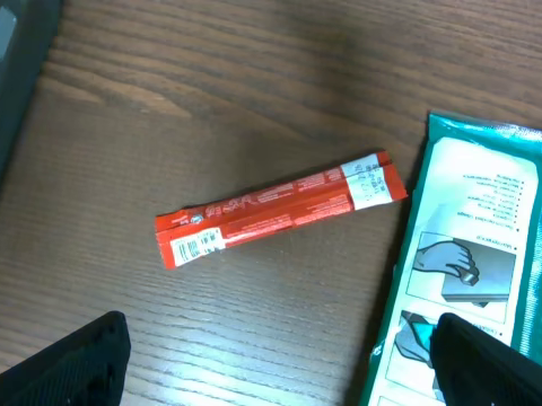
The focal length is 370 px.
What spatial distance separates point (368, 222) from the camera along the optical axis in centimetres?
23.7

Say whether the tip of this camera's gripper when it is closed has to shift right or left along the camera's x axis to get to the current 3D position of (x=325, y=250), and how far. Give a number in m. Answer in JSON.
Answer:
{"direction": "right", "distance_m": 0.035}

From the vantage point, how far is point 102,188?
0.240 metres

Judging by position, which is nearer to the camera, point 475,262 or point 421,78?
point 475,262

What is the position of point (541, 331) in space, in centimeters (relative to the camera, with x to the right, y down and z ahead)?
(14.0, 6.6, 18.5)

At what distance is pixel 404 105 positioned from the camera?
0.246 m

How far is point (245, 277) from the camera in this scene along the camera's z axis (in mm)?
233

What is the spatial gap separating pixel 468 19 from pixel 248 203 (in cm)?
20.1

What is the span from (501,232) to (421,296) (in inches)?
2.26

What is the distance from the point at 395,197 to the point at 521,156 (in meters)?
0.078

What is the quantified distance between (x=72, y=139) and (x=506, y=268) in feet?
0.902

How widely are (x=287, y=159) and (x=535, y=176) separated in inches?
5.82

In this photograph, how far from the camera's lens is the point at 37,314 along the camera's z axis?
0.756 ft

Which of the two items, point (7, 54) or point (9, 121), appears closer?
point (7, 54)

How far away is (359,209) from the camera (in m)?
0.237

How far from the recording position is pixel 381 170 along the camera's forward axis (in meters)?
0.231

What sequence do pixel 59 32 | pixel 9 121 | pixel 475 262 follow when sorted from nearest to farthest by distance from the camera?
pixel 475 262 → pixel 9 121 → pixel 59 32

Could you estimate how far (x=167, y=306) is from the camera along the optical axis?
0.231m

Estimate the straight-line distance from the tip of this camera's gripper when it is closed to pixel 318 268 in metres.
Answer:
0.142

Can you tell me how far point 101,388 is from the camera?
8.5cm

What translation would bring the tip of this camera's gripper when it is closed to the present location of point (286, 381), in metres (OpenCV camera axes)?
(0.009, 0.077, 0.130)

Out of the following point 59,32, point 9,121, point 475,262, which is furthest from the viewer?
point 59,32

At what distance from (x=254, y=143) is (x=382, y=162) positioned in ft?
0.275

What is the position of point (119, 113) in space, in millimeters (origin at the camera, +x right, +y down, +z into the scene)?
(-101, -60, 246)

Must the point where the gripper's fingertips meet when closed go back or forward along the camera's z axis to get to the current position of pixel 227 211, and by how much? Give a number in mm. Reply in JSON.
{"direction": "forward", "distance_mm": 138}

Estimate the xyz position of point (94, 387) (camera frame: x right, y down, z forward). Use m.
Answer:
(-0.040, 0.042, 0.083)
